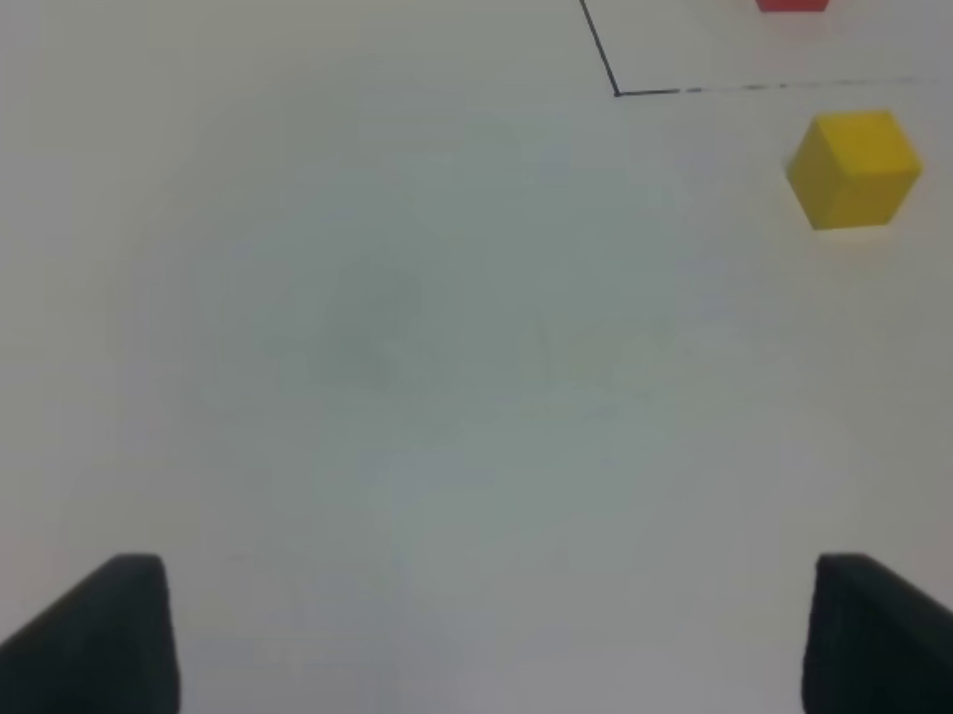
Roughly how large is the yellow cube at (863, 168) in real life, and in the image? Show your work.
Real size ≈ 6.3 cm
Edges: (787, 174), (920, 165)
Size in pixels = sqrt((920 - 787)^2 + (174 - 165)^2) = 133 px
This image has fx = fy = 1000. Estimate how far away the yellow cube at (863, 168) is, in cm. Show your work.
Distance = focal length * real size / size in pixels = 1000 * 6.3 / 133 = 47.4 cm
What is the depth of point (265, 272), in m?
0.44
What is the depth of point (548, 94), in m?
0.54
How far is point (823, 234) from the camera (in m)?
0.49
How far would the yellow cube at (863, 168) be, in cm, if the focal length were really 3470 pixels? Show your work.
Distance = focal length * real size / size in pixels = 3470 * 6.3 / 133 = 164.4 cm
